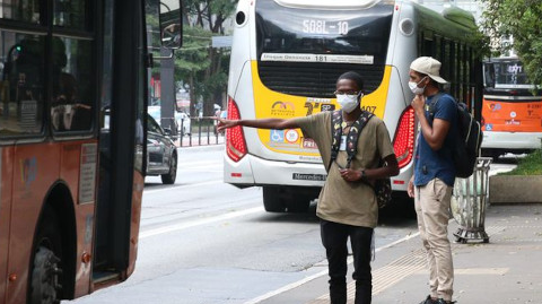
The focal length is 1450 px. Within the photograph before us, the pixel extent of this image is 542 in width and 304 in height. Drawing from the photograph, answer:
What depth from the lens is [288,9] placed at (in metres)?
20.3

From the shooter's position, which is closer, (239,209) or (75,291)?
(75,291)

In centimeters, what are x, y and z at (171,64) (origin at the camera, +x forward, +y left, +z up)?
(5103, 351, 306)

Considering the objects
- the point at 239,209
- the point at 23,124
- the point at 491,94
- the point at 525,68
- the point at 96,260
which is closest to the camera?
the point at 23,124

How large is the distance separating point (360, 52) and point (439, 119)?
10.2 m

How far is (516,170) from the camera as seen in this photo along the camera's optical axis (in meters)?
24.9

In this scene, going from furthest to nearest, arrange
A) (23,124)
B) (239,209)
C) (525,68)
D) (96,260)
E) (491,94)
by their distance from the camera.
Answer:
(491,94)
(525,68)
(239,209)
(96,260)
(23,124)

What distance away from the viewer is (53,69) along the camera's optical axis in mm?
8675

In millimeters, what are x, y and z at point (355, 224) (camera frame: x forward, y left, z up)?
(8609, -499, -428)

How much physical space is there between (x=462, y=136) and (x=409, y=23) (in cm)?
1019

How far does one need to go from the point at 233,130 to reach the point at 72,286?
10756mm

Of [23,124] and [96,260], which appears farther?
[96,260]

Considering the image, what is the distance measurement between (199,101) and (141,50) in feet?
217

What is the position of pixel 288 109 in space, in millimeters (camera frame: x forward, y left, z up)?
(20041, -242, 593)

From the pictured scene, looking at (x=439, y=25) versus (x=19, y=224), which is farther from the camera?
(x=439, y=25)

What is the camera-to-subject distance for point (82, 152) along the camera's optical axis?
9.24 m

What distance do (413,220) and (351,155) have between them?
1249cm

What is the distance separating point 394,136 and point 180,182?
1065 cm

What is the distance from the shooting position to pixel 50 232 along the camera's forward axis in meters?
8.90

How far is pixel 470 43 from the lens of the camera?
90.6ft

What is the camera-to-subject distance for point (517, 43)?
1062 inches

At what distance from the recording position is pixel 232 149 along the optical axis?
19.9 m

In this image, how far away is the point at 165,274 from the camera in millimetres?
14188
